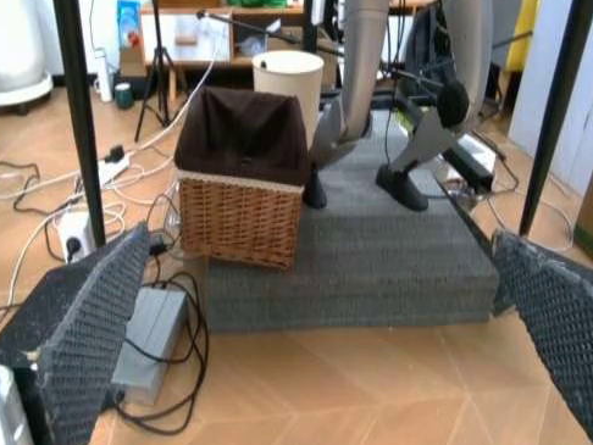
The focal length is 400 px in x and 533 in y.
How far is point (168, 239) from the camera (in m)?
1.337
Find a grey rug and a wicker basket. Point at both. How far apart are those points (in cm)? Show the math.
Grey rug: at (376, 263), depth ≈ 107.6 cm
Wicker basket: at (236, 218), depth ≈ 99.3 cm
Gap in the image plane ≈ 38.3 cm
Depth gap = 107.6 - 99.3 = 8.3 cm
Straight-line distance = √(gap in the image plane² + depth gap²) = √(38.3² + 8.3²) = 39.2 cm
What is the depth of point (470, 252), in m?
1.109
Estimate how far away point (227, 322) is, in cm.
104.4
